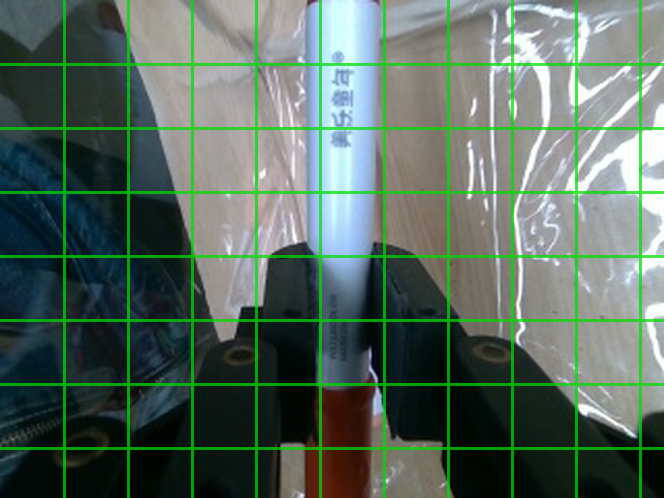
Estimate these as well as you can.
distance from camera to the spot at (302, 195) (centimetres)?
21.8 cm
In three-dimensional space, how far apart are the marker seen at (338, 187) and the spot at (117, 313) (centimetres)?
22.1 cm
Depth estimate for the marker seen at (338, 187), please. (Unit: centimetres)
10.1 cm
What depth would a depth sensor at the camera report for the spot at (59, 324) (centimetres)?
23.4 cm
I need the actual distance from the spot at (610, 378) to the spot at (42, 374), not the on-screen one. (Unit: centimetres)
26.7 cm
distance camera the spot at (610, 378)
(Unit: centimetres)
21.4 cm
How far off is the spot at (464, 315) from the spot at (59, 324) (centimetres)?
21.1 cm
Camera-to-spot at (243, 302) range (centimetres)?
22.9 cm
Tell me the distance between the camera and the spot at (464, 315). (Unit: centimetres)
21.7 cm
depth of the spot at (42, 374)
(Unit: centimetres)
20.8 cm
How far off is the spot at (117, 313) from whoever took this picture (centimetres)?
26.9 cm
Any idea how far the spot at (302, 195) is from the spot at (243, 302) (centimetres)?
6.2 cm
